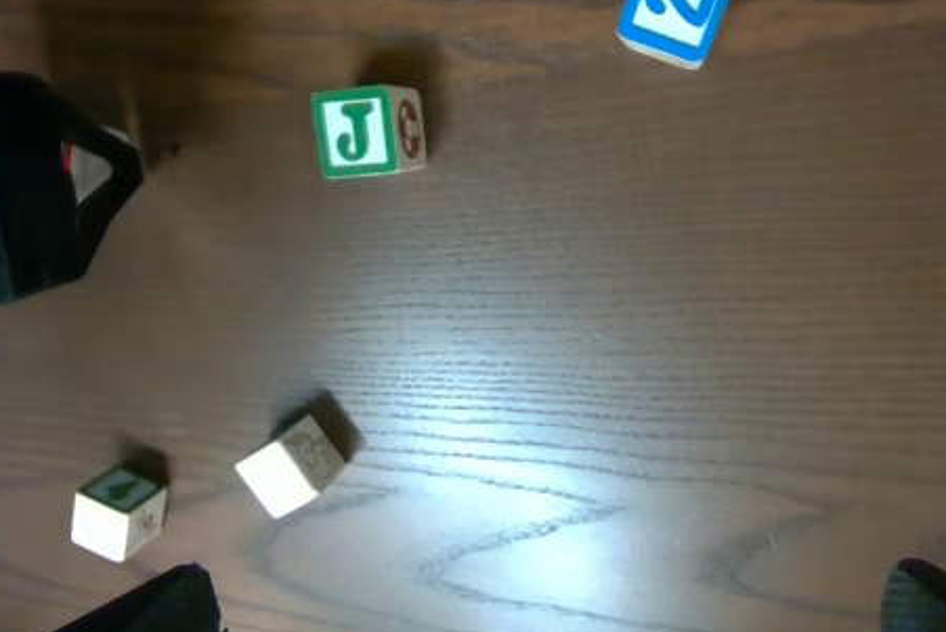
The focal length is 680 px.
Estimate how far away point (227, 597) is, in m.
0.369
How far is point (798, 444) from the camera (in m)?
0.278
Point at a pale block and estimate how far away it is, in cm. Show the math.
Position in the image: (122, 496)
Endpoints: (75, 496), (161, 531)
Apparent size = sqrt((161 - 75)^2 + (531 - 496)^2) = 93 px
Physical size: about 4.4 cm
Depth = focal length * physical size / apparent size = 680 * 4.4 / 93 = 32.2 cm
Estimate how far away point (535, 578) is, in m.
0.325
